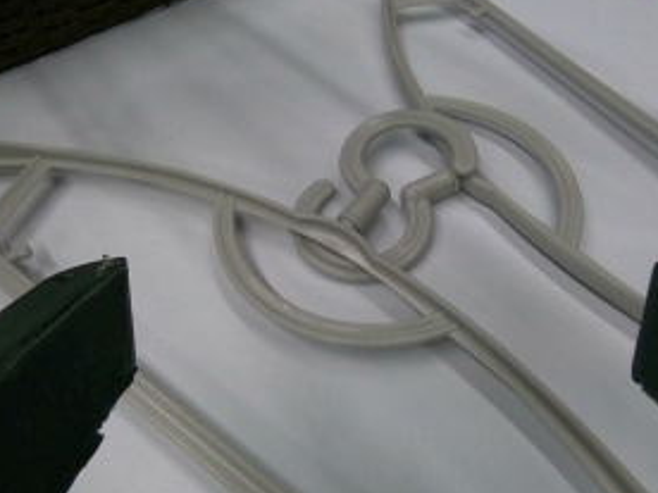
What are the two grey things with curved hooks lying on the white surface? Clothes hangers
Which lies at a shorter distance from the camera: the dark woven basket at column 5, row 10 or the spot at column 189, row 334? The spot at column 189, row 334.
Estimate, in the real 3D scene, the distance from the dark woven basket at column 5, row 10 to the spot at column 323, row 389. 30.6 cm.
What is the distance between the camera and the spot at column 418, row 277? 22.5 cm.
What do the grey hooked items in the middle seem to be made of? They seem to be made of moulded plastic.
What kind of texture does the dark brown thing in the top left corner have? It has a rough, woven-looking texture.
What's the depth of the spot at column 323, row 389 in this frame? 19.8 cm.
